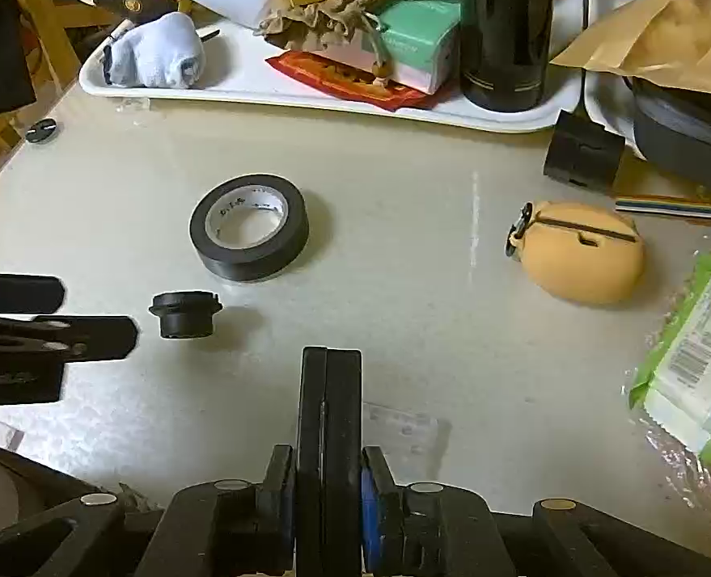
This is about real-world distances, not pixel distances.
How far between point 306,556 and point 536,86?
37.2 centimetres

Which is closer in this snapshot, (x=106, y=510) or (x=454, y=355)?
(x=106, y=510)

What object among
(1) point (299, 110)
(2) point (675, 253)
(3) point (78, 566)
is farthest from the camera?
(1) point (299, 110)

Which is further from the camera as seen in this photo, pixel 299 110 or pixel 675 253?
pixel 299 110

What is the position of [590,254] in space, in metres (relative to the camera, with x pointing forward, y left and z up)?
(0.295, -0.121, 0.018)

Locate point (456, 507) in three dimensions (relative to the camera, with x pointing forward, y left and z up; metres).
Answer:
(0.090, -0.016, -0.034)

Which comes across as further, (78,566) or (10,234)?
(10,234)

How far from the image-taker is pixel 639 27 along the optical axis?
312 millimetres

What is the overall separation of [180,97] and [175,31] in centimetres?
6.2

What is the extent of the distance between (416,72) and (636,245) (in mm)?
198

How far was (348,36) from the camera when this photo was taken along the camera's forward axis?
15.18 inches

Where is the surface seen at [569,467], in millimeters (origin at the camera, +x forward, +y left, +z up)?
(271, -104, -85)

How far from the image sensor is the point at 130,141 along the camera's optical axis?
448mm

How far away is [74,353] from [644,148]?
0.331 meters

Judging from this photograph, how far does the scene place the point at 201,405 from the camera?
1.025 feet

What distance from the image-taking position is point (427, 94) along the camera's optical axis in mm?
425

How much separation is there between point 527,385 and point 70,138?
1.339 ft

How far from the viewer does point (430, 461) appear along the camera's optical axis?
0.283 meters

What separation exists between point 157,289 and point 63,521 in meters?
0.297

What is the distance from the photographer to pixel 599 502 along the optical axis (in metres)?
0.259

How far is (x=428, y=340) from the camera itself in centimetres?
32.1

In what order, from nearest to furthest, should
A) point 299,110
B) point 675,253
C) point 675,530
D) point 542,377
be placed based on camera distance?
point 675,530 < point 542,377 < point 675,253 < point 299,110

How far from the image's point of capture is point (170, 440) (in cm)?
30.3
